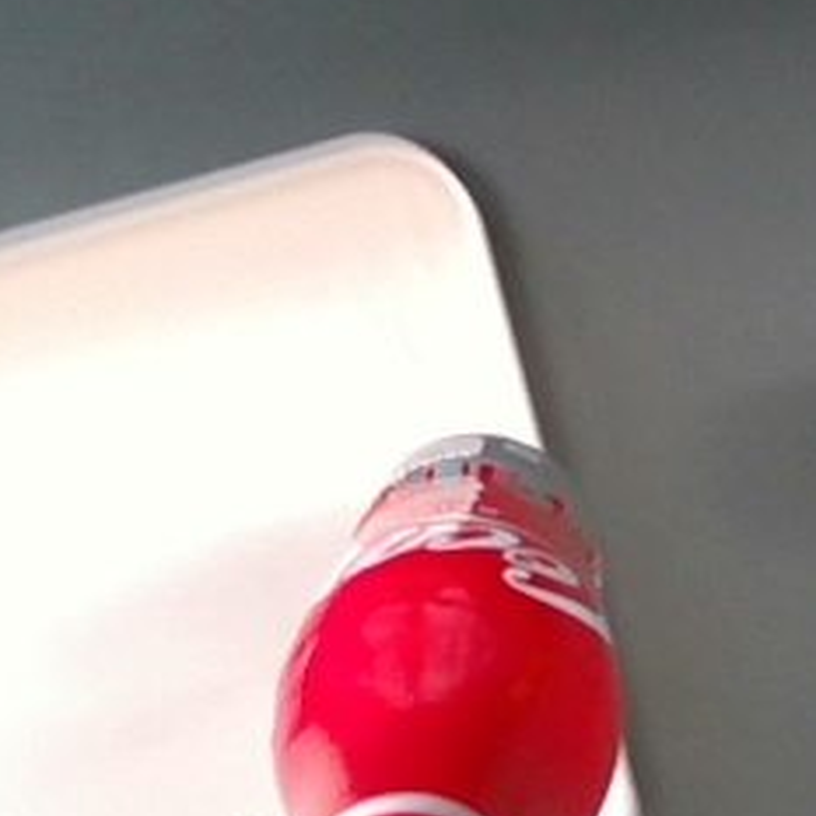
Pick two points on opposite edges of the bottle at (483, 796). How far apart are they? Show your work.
Real size ≈ 4.0 cm
Edges: (277, 778), (598, 807)
Size in pixels = √((598 − 277)² + (807 − 778)²) = 322 px
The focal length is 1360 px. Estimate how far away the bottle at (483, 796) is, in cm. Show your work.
Distance = focal length × real size ÷ size in pixels = 1360 × 4.0 ÷ 322 = 16.9 cm
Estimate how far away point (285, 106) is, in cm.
43.5
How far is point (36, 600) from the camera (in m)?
0.475
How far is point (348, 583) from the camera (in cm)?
19.1
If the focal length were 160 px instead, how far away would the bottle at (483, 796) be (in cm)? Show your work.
Distance = focal length × real size ÷ size in pixels = 160 × 4.0 ÷ 322 = 2.0 cm
